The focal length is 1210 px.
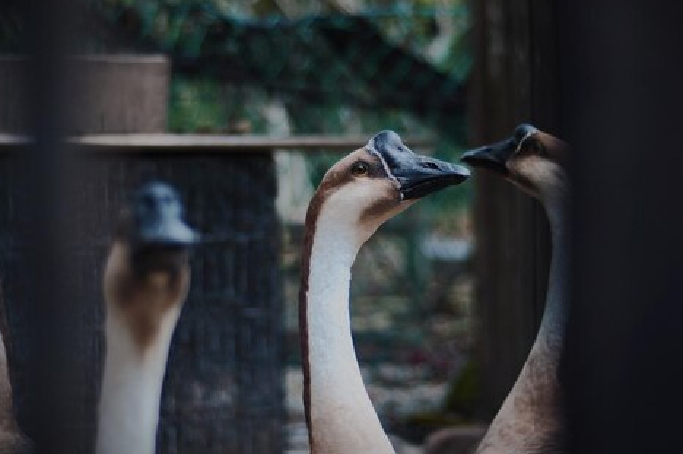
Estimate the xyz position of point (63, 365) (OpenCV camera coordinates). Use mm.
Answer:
(-238, 119, 1048)

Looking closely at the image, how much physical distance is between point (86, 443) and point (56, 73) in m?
2.47

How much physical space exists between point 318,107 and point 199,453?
9.97 feet

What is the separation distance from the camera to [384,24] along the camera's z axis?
7.14 meters

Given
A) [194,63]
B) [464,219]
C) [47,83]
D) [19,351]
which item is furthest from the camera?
[464,219]

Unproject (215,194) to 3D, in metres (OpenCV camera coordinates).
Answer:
(-0.46, -0.12, 4.44)

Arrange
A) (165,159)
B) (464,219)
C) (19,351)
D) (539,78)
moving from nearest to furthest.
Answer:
(539,78) → (19,351) → (165,159) → (464,219)

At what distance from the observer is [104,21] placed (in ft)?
14.8

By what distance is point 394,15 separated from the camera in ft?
22.0

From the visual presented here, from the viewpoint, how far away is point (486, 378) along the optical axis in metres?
5.25

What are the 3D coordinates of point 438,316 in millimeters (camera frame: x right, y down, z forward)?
(723, 663, 9046)

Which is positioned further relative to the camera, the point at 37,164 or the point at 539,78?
the point at 539,78

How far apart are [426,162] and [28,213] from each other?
1311 millimetres

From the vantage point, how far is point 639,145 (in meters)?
0.83

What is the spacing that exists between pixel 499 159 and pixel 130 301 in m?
0.97

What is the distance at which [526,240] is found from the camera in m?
4.45

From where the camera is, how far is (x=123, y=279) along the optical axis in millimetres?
1862

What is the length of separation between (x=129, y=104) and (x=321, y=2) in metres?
5.96

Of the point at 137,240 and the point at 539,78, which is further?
the point at 539,78

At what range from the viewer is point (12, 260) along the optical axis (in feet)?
11.0

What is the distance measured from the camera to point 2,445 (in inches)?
89.7

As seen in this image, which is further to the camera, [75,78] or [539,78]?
[539,78]

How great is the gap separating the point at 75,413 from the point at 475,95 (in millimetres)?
4076
